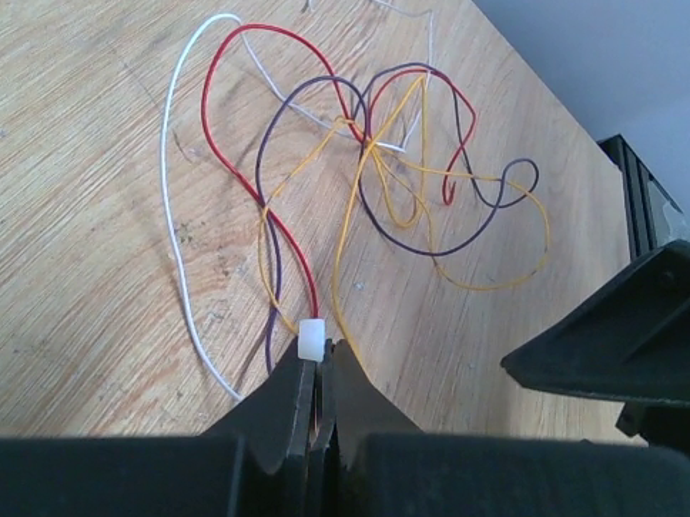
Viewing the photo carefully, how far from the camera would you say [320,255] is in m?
0.27

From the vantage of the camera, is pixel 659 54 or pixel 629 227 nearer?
pixel 629 227

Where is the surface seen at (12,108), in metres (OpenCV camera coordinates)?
(-0.119, -0.053, 0.195)

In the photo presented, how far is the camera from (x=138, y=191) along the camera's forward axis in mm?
215

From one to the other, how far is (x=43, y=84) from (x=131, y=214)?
59mm

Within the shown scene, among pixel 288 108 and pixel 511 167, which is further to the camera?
pixel 511 167

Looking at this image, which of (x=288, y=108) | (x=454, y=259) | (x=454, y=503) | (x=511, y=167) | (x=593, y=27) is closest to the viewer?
(x=454, y=503)

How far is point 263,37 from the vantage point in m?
0.31

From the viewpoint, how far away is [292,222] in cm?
26.4

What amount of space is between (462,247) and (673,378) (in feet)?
0.60

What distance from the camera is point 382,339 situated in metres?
0.27

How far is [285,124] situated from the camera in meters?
0.29

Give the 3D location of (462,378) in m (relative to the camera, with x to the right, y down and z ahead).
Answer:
(0.062, 0.064, 0.297)

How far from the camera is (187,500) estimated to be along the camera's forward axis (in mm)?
31

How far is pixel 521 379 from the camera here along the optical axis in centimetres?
18.7

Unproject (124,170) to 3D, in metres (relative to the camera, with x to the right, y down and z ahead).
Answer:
(-0.086, -0.034, 0.215)

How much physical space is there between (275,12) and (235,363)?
0.724 feet

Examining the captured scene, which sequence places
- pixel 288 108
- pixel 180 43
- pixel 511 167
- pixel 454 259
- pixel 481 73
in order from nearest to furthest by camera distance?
pixel 180 43, pixel 288 108, pixel 454 259, pixel 511 167, pixel 481 73

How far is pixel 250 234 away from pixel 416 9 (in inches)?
12.16

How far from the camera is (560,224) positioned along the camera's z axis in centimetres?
47.0

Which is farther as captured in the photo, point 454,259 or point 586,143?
point 586,143

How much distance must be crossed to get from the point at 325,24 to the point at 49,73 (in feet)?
0.65
